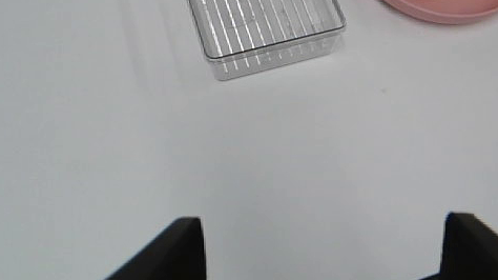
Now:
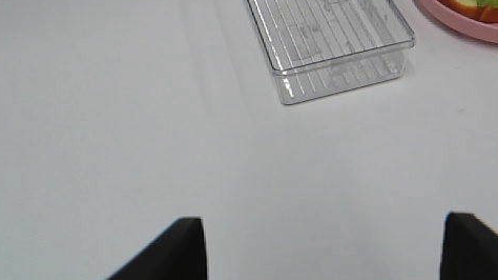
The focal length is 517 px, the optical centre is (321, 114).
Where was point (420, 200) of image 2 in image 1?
[341, 183]
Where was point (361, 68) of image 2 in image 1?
[296, 49]
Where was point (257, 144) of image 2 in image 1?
[193, 124]
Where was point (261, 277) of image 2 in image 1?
hidden
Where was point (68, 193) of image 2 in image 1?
[7, 174]
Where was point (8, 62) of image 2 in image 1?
out of view
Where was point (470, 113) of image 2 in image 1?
[393, 94]
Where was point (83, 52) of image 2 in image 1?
[3, 9]
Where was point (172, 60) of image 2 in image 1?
[102, 23]
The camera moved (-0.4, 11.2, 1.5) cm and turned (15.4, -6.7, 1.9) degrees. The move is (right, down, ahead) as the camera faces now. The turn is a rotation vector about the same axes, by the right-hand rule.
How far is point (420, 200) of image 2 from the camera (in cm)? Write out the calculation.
In image 1: (341, 183)
Lens distortion: small
With the camera's turn undone = (341, 183) rotated by (-15.4, 6.7, -1.9) degrees = (411, 334)
Shift in y = 334 - 200 = 134 px
Pixels from centre = 334 - 114 = 220 px
Depth = (focal length * move down - pixels from centre * move ahead) / shift = (517 * 11.2 - 220 * 1.5) / 134 = (5790.4 - 330) / 134 = 5460.4 / 134 = 40.7 cm
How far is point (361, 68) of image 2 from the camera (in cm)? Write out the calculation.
In image 1: (296, 49)
Lens distortion: small
With the camera's turn undone = (296, 49) rotated by (-15.4, 6.7, -1.9) degrees = (357, 189)
Shift in y = 189 - 68 = 121 px
Pixels from centre = 189 - 114 = 75 px
Depth = (focal length * move down - pixels from centre * move ahead) / shift = (517 * 11.2 - 75 * 1.5) / 121 = (5790.4 - 112.5) / 121 = 5677.9 / 121 = 46.9 cm
